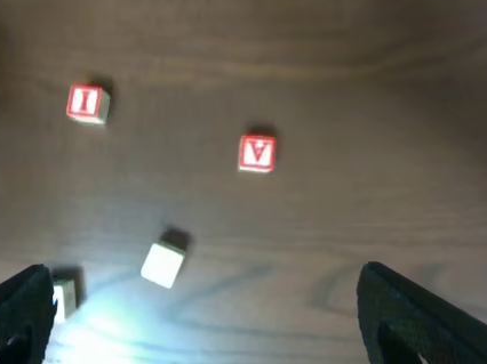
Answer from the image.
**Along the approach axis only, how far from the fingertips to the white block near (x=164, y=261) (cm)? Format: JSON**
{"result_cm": 19.1}

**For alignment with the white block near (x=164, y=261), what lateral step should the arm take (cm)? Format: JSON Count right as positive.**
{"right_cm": -3.3}

